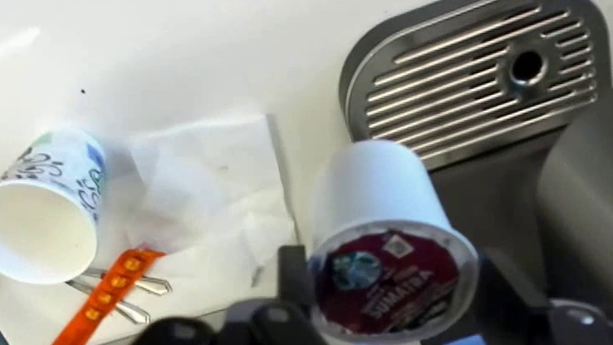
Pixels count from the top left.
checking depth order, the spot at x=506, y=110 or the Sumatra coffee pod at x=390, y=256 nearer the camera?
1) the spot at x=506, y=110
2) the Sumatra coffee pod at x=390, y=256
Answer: 2
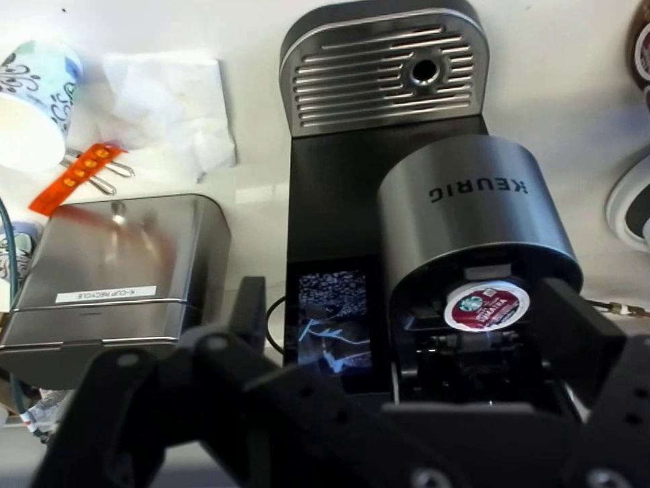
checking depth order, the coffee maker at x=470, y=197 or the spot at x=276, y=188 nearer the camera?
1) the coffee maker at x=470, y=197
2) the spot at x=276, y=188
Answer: 1
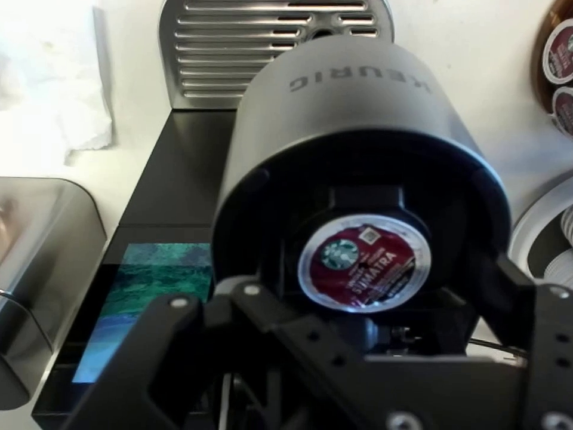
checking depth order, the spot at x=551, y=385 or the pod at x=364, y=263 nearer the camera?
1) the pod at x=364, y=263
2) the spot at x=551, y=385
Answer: 2
